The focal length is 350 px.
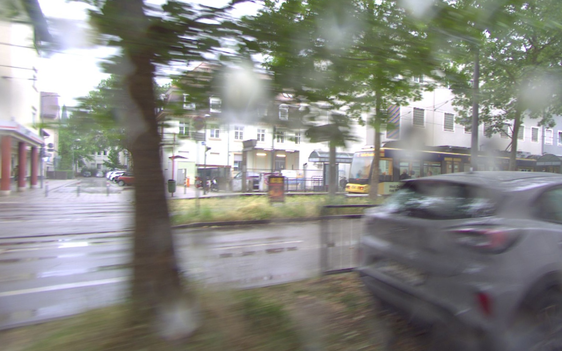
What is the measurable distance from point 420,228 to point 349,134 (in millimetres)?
27306

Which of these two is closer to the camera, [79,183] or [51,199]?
[51,199]

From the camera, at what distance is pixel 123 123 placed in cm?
272

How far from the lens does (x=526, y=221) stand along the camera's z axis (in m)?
2.55

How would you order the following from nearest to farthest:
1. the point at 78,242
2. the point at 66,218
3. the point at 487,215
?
1. the point at 487,215
2. the point at 78,242
3. the point at 66,218

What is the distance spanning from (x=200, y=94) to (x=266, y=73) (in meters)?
0.60

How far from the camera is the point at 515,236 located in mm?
2417

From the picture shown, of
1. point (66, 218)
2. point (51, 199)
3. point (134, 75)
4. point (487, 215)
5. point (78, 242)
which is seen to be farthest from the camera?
point (51, 199)

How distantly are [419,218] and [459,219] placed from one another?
1.42 ft

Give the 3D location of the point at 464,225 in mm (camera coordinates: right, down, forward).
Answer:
(1346, 350, 2493)

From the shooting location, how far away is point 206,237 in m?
10.4

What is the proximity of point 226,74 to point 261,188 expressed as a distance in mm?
22359

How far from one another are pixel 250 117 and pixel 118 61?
1.72 m

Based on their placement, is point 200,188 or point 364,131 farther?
point 364,131

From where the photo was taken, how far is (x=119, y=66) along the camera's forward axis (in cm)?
272

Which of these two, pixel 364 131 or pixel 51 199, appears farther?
pixel 364 131

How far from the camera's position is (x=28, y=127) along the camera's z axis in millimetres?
25647

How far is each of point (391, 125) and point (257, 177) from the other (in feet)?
39.1

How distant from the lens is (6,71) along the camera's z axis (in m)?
20.1

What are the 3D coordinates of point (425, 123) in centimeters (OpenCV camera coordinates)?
(1288, -445, 3070)

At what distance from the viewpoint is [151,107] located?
9.25 feet

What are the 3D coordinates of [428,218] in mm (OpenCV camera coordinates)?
(1197, 336, 2788)

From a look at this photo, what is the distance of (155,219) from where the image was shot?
8.80 ft
